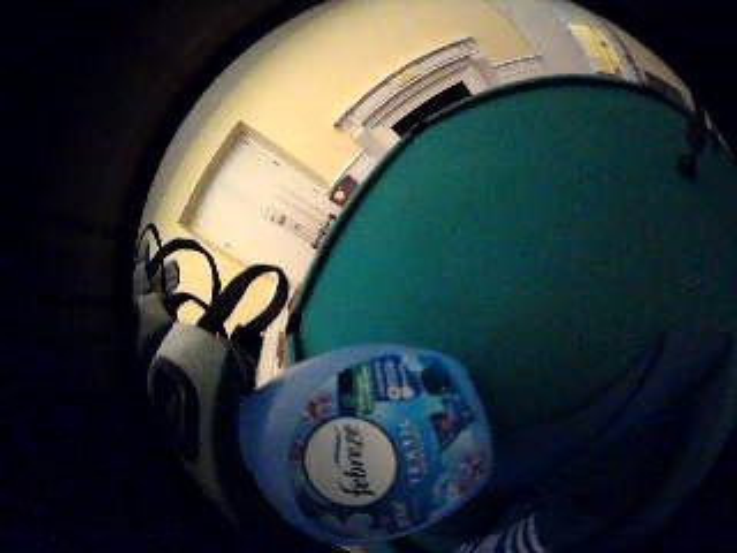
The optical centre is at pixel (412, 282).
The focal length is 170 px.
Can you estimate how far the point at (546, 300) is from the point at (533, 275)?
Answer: 3 centimetres
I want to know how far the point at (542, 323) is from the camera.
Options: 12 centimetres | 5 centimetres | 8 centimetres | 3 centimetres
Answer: 12 centimetres
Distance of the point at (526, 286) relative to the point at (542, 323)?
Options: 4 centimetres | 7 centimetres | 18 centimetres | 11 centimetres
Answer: 4 centimetres
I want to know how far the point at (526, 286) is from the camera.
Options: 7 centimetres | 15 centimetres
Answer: 15 centimetres
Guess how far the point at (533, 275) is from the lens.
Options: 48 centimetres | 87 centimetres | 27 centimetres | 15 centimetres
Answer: 15 centimetres
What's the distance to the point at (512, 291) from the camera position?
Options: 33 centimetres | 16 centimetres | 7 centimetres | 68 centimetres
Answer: 16 centimetres
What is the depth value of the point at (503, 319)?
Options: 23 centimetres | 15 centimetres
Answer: 15 centimetres
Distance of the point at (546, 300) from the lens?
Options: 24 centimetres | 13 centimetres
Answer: 13 centimetres
